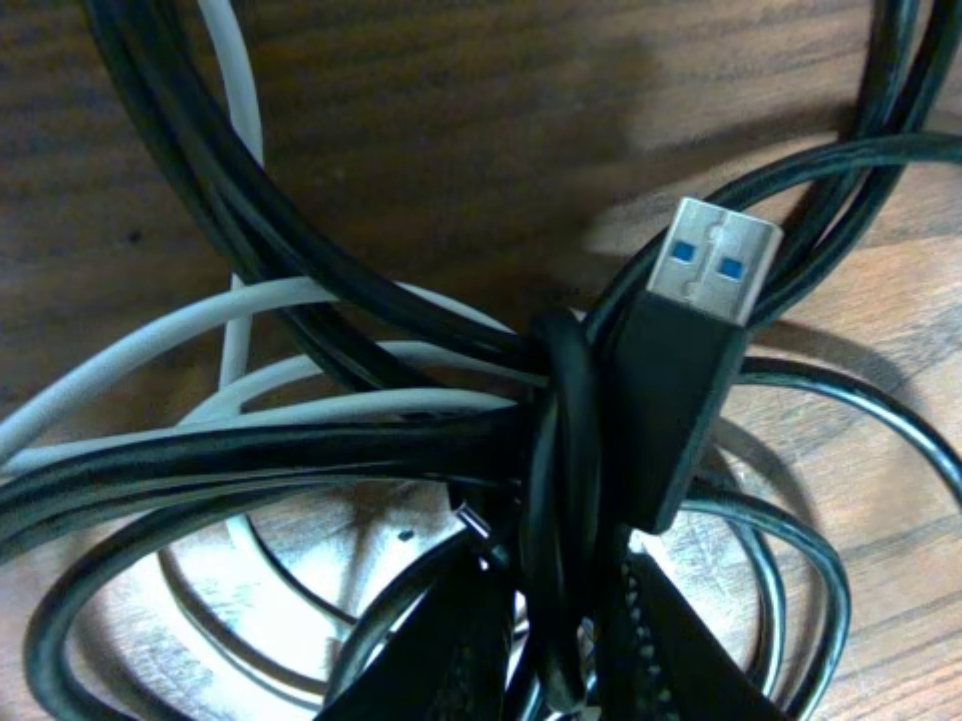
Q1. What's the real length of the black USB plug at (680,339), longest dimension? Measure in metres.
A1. 0.038 m

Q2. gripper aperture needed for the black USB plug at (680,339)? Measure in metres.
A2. 0.015 m

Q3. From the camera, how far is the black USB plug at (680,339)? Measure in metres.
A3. 0.076 m

